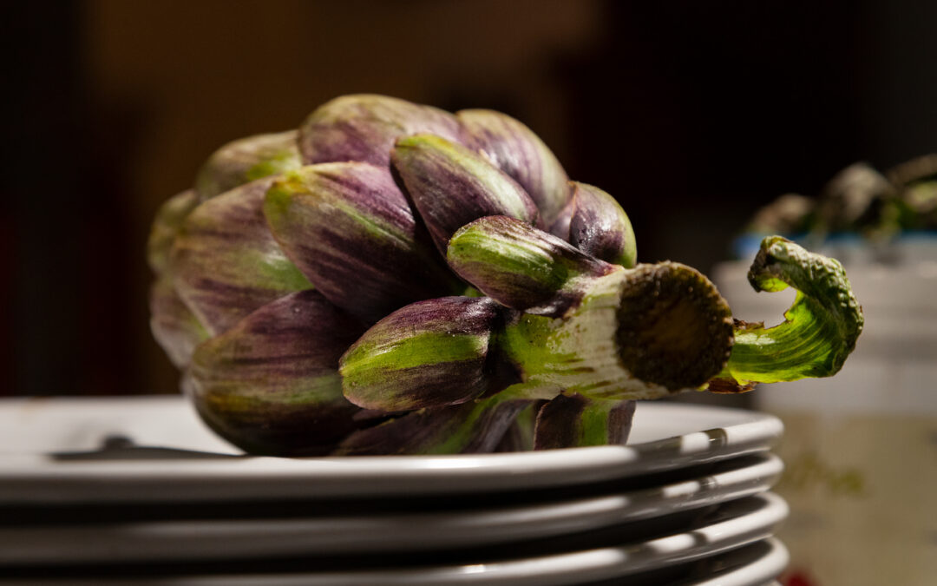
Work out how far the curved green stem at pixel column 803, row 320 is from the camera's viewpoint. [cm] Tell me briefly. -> Maybe 21.4 cm.
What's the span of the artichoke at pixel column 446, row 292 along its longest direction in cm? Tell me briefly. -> 12.3 cm, roughly.
